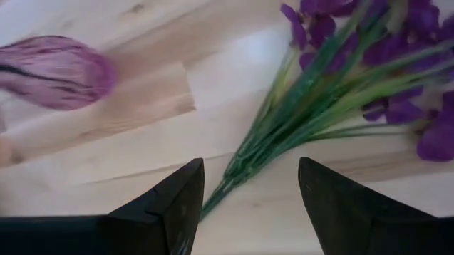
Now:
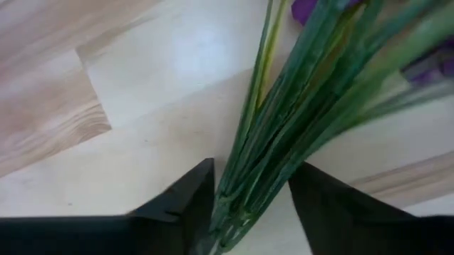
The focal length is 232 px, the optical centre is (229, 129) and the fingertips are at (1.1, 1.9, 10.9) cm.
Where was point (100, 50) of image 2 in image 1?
[195, 64]
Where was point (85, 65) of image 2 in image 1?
[186, 71]
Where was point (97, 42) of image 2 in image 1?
[194, 59]
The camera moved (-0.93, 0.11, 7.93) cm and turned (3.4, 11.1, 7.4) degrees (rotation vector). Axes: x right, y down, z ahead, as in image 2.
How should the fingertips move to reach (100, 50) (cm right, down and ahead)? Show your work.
Match in image 1: (195, 64)
Lens distortion: small
With the camera's turn undone = (195, 64) rotated by (-3.4, -11.1, -7.4) degrees = (140, 84)
Parallax in x = 140 - 100 = 40 px
Pixels from centre = 140 - 229 = -89 px
Depth = (focal length × move right - pixels from centre × move ahead) / parallax = (232 × (-0.93) - (-89) × 7.93) / 40 = (-215.76 - (-705.77)) / 40 = 490.01 / 40 = 12.3 cm
Right of the camera = (x - centre x) × depth / focal length = (100 - 229) × 12.3 / 232 = -6.8 cm
Down from the camera = (y - centre y) × depth / focal length = (50 - 129) × 12.3 / 232 = -4.2 cm
Offset = (right, down, depth) - fingertips = (-6.8, -4.2, 12.3) - (1.1, 1.9, 10.9) = (-7.9, -6.1, 1.4) cm
Between the fingers? no
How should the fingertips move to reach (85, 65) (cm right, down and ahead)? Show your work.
Match in image 1: (186, 71)
Lens distortion: small
With the camera's turn undone = (186, 71) rotated by (-3.4, -11.1, -7.4) degrees = (131, 92)
Parallax in x = 131 - 85 = 46 px
Pixels from centre = 131 - 229 = -98 px
Depth = (focal length × move right - pixels from centre × move ahead) / parallax = (232 × (-0.93) - (-98) × 7.93) / 46 = (-215.76 - (-777.14)) / 46 = 561.38 / 46 = 12.2 cm
Right of the camera = (x - centre x) × depth / focal length = (85 - 229) × 12.2 / 232 = -7.6 cm
Down from the camera = (y - centre y) × depth / focal length = (65 - 129) × 12.2 / 232 = -3.4 cm
Offset = (right, down, depth) - fingertips = (-7.6, -3.4, 12.2) - (1.1, 1.9, 10.9) = (-8.7, -5.3, 1.3) cm
Between the fingers? no
